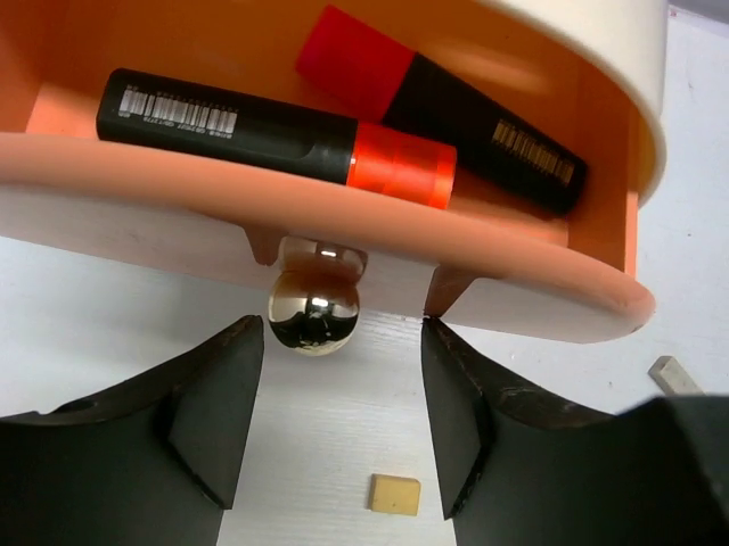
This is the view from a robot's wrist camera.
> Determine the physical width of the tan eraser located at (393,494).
0.034 m
